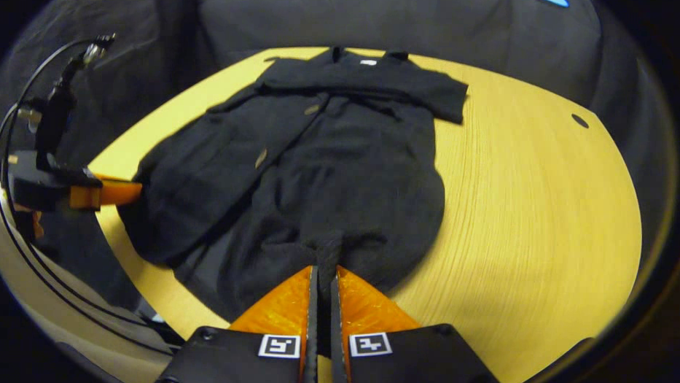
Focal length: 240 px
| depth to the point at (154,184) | 227 mm |
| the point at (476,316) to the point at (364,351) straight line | 137 mm |
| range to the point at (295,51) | 646 mm |
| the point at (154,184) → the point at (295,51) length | 661 mm |
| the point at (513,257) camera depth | 171 mm |
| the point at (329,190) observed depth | 223 mm |
